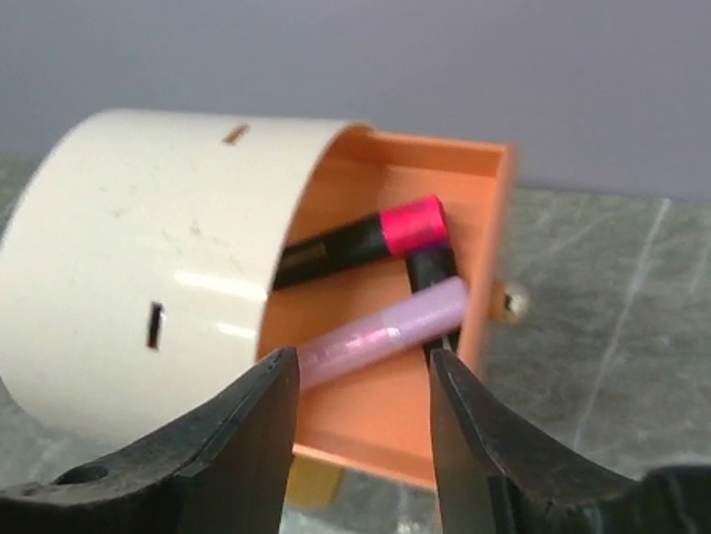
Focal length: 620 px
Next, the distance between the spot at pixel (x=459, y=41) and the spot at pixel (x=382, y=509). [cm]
Roughly 35.2 centimetres in a straight line.
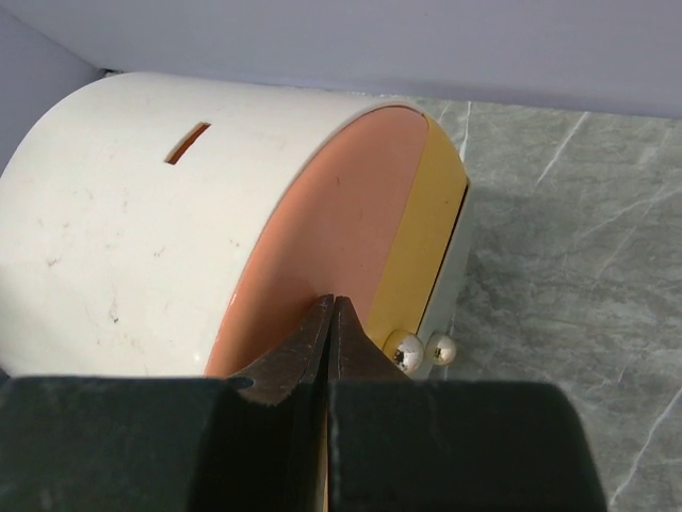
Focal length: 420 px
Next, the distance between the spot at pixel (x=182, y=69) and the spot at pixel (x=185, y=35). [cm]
Roughly 10.7 centimetres in a straight line.
